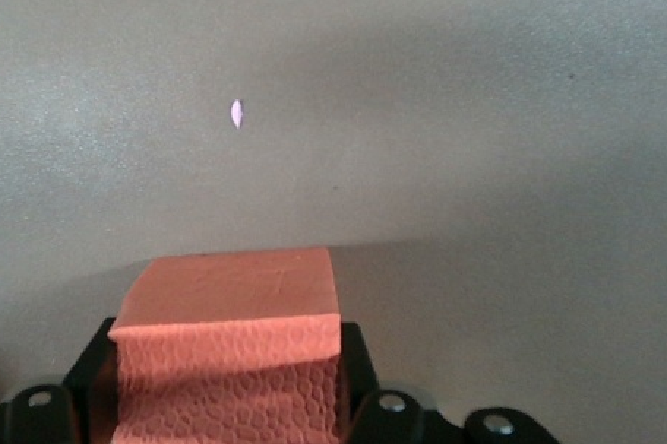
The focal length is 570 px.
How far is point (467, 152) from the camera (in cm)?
18.8
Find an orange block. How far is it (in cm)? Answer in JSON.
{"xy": [227, 336], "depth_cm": 14.0}
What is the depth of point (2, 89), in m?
0.195
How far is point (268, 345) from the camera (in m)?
0.139
